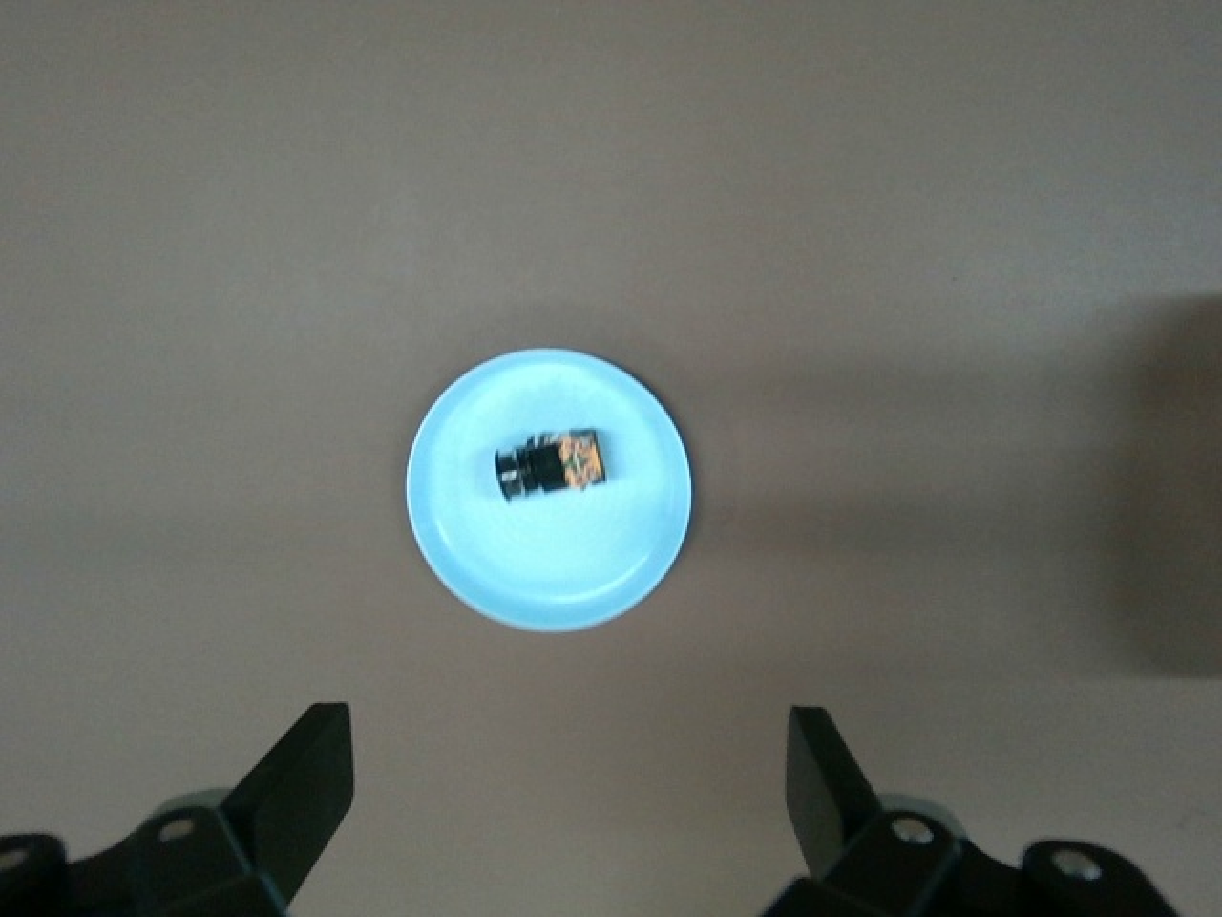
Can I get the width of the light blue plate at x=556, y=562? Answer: ~189 mm.
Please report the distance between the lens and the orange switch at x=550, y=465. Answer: ~465 mm.
